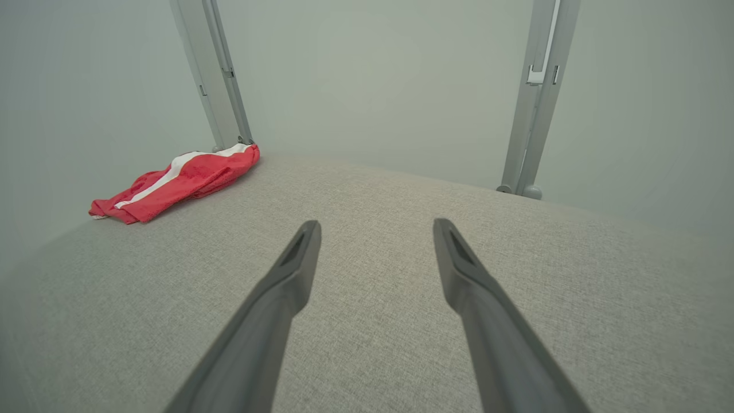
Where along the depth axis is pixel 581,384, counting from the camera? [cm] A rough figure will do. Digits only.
17
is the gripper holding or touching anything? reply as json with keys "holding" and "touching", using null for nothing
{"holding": null, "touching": null}
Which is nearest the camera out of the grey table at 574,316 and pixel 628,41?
grey table at 574,316
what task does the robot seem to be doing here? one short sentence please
it might be about to pick up or fold a piece of cloth, though it hasn't started handling it yet.
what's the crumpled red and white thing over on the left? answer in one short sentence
it's a piece of fabric, possibly a garment.
